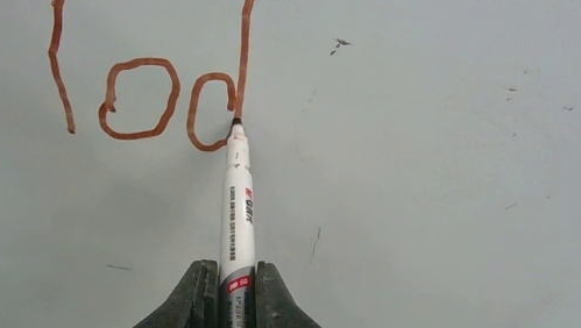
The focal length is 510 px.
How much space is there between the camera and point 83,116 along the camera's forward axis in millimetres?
191

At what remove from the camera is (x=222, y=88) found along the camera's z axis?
7.55 inches

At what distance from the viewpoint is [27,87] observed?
0.183m

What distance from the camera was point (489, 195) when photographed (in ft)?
0.745

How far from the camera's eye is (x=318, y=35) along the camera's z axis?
0.610 feet

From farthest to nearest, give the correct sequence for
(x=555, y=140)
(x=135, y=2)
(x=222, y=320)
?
(x=555, y=140) > (x=135, y=2) > (x=222, y=320)

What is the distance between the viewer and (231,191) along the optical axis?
0.161 metres

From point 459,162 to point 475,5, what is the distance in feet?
0.208

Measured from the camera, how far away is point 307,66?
0.191 meters

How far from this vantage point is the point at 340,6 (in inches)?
7.16

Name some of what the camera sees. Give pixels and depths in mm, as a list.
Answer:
- silver-white marker (239,219): 150 mm
- board (459,135): 211 mm

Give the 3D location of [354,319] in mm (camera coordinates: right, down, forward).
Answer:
(33, 80, 257)

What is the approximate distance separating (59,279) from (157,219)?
0.060 metres

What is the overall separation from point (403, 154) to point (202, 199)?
86 mm

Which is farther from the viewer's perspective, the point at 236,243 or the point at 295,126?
the point at 295,126

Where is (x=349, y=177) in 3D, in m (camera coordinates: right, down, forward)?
(0.025, 0.006, 0.216)

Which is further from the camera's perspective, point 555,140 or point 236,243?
point 555,140

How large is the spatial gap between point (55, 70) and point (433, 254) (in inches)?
7.12
